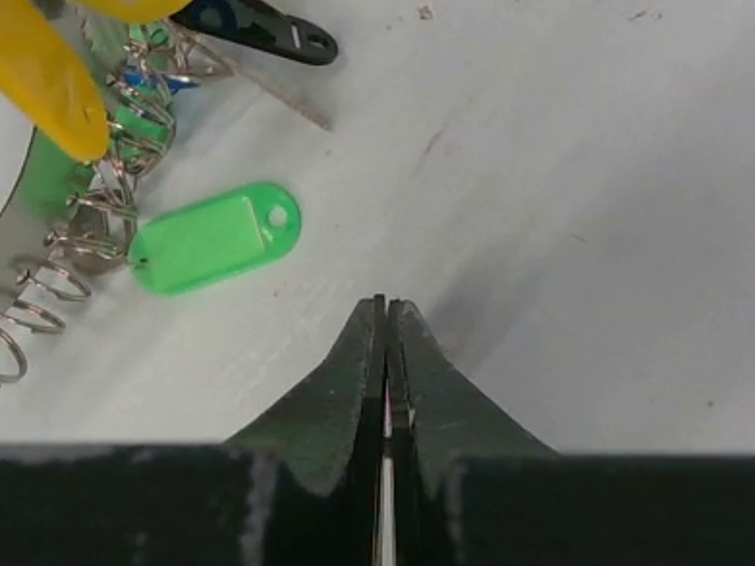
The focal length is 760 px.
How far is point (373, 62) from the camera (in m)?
0.210
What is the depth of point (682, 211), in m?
0.192
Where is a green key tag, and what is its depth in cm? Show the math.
Pixel: (244, 228)
Edge pixels: (134, 269), (297, 209)
Span in the image = sqrt((297 - 134)^2 + (269 - 209)^2) = 174 px
Physical span: about 4.8 cm
Depth = focal length * physical span / span in the image = 760 * 4.8 / 174 = 21.0 cm
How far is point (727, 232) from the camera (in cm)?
19.0
